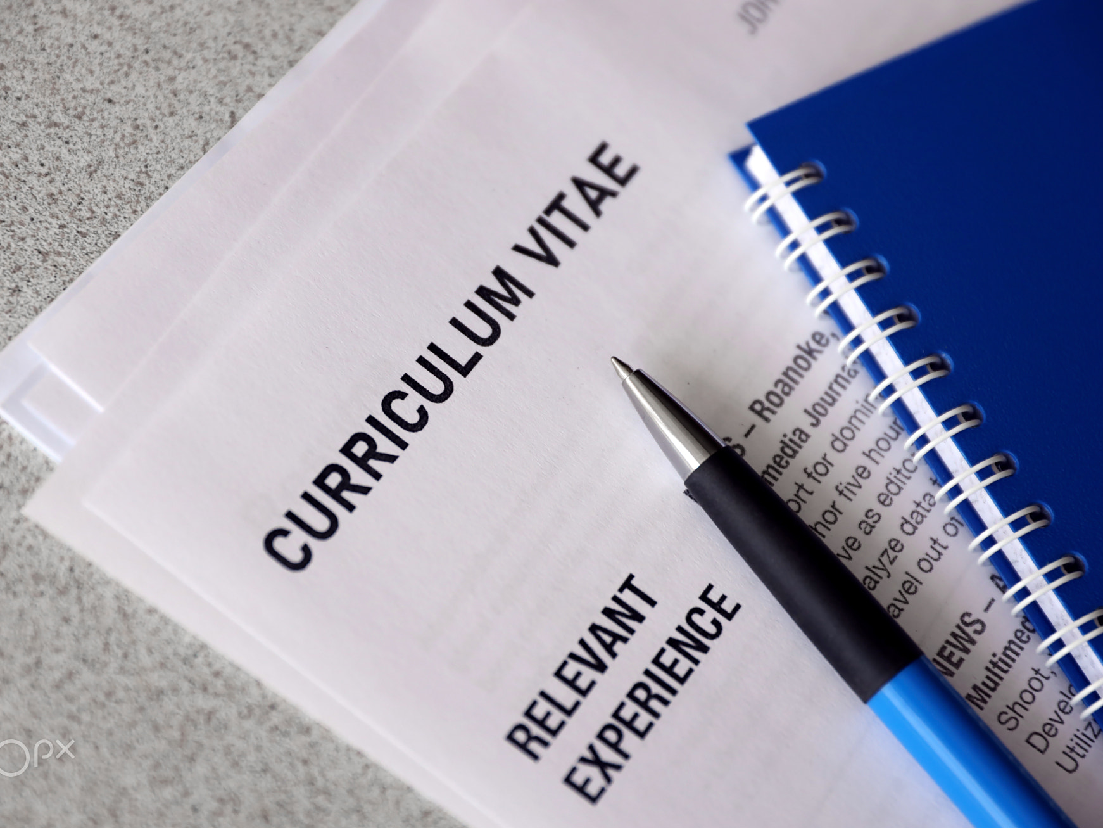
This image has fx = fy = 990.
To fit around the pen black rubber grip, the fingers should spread 1.0 centimeters.
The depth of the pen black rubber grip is 13.8 centimeters.
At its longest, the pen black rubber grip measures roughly 4.0 centimeters.
